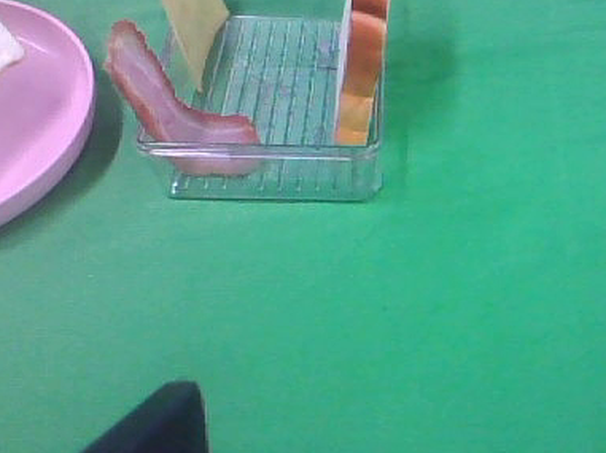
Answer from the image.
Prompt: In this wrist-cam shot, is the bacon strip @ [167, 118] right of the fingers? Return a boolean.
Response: False

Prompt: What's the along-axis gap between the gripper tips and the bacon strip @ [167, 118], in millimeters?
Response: 341

